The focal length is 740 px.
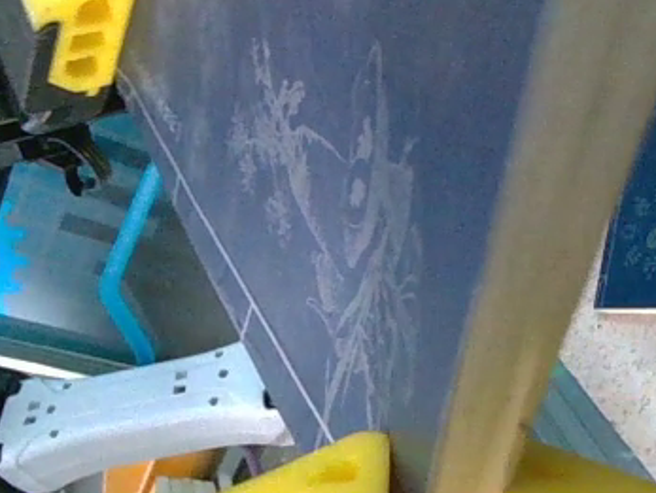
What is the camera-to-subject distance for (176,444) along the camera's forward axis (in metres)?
0.502

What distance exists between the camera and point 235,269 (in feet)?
0.503

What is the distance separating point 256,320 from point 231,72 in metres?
0.047

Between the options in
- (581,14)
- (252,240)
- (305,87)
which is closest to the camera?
(581,14)

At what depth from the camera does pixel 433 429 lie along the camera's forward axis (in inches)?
3.09

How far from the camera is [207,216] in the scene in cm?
16.7

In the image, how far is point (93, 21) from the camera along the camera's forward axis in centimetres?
19.4

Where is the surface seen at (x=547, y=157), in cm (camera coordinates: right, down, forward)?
(1.8, -0.7, 5.9)

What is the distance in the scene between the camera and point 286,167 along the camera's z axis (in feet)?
0.387

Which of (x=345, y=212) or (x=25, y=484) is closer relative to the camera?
(x=345, y=212)

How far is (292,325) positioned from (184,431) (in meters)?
0.388

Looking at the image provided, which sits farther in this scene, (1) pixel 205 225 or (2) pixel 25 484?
(2) pixel 25 484

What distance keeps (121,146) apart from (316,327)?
651mm

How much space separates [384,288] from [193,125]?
90mm

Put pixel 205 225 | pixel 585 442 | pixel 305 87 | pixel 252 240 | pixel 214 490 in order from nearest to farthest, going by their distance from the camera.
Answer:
pixel 305 87, pixel 252 240, pixel 205 225, pixel 585 442, pixel 214 490

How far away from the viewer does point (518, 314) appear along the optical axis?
6.6 centimetres

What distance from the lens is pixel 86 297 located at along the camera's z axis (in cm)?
79.6

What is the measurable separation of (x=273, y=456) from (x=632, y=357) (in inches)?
20.60

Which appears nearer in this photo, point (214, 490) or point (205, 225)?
point (205, 225)

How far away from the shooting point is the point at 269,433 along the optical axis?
0.489 metres

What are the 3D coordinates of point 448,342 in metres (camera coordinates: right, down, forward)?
(0.012, 0.010, 0.074)

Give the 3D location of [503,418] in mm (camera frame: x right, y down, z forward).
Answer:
(17, 17, 72)
